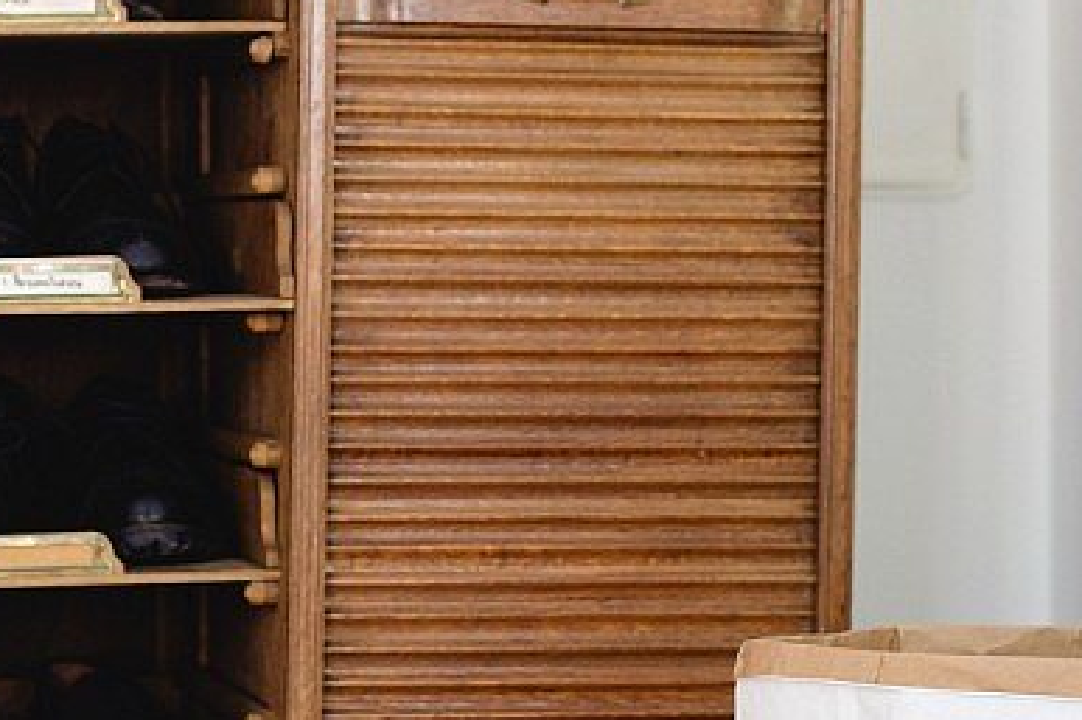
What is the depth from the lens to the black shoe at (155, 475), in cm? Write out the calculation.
Opposite edges: (137, 384), (137, 569)
Physical size across the line of sight ≈ 17.3 cm
Apparent size = 569 - 384 = 185 px
Focal length ≈ 3410 px
Distance from the camera = focal length · physical size / apparent size = 3410 · 17.3 / 185 = 318.9 cm
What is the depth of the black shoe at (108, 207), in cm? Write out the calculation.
Opposite edges: (54, 125), (197, 291)
Physical size across the line of sight ≈ 20.6 cm
Apparent size = √((197 - 54)² + (291 - 125)²) = 219 px
Distance from the camera = focal length · physical size / apparent size = 3410 · 20.6 / 219 = 320.8 cm
